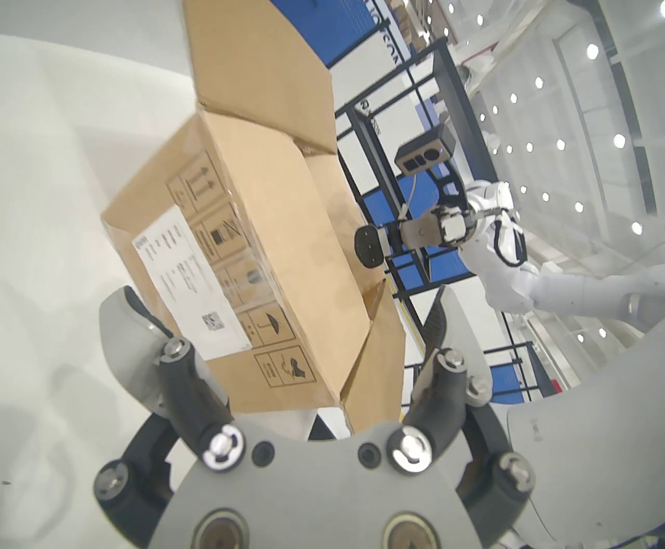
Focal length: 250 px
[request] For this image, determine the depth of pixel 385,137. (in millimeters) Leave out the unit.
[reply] 2613
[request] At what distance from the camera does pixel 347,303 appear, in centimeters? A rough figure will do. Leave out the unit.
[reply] 25
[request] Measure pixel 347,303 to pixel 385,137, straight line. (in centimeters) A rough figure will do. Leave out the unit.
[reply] 290
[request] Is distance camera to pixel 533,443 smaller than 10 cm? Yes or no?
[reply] no
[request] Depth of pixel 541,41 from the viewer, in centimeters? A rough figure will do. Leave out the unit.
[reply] 419
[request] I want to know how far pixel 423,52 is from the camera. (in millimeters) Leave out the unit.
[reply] 737
